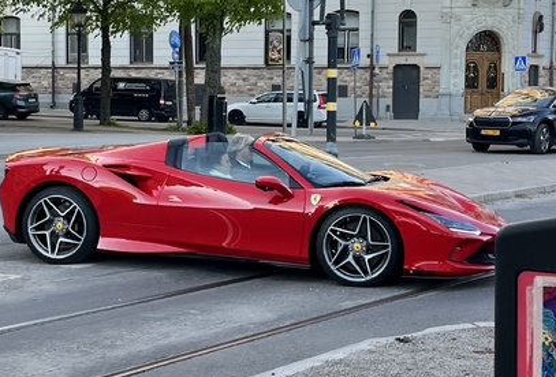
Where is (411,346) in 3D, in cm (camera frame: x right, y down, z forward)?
(76, 90, 672)

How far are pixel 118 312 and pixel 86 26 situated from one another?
33.7 metres

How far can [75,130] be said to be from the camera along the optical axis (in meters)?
33.4

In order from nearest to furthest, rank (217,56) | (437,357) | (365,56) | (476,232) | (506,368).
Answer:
(506,368) < (437,357) < (476,232) < (217,56) < (365,56)

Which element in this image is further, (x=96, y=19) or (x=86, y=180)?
(x=96, y=19)

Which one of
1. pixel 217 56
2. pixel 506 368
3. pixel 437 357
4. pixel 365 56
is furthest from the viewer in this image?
pixel 365 56

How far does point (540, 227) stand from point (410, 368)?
12.4 feet

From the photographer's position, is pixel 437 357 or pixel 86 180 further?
pixel 86 180

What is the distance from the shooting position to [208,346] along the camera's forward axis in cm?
702

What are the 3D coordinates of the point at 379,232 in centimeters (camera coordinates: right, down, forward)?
(79, 35, 915)

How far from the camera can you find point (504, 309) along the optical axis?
2606mm

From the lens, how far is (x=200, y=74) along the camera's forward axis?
54.5m

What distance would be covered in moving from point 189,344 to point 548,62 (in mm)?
46250

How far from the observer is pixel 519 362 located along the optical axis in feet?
8.61

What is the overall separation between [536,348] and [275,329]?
16.4 feet

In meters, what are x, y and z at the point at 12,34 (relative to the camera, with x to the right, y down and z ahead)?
(-13.11, -7.61, 57.15)

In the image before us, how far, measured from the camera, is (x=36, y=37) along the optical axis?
2217 inches

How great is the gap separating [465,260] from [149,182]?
2.67 meters

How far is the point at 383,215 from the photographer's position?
909 centimetres

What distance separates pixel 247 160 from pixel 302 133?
28.0 metres

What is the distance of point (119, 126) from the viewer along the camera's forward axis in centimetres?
3827

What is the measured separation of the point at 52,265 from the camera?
999 centimetres
